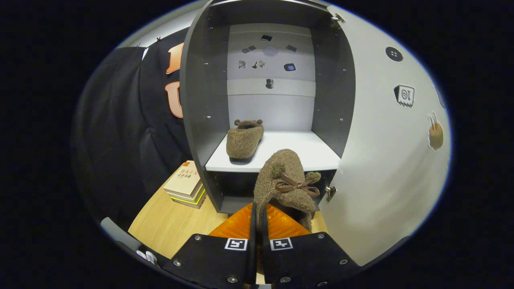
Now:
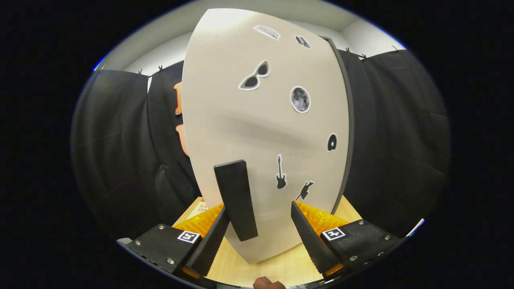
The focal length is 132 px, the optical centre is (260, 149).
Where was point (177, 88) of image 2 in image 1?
[172, 51]
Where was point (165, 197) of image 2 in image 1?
[150, 163]
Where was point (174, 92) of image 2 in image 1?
[168, 55]
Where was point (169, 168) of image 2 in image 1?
[155, 131]
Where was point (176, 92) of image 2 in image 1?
[170, 54]
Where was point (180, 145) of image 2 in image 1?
[169, 105]
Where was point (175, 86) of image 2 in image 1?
[170, 50]
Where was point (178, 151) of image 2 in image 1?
[167, 112]
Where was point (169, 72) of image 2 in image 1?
[166, 41]
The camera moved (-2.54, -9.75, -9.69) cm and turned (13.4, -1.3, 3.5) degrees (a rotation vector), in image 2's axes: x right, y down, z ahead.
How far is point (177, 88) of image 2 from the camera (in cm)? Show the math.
Same point in image 1: (172, 51)
Lens distortion: too large to triangulate
Estimated depth ≈ 70.4 cm
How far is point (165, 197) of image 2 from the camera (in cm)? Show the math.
Same point in image 1: (150, 163)
Lens distortion: too large to triangulate
Estimated depth ≈ 75.7 cm
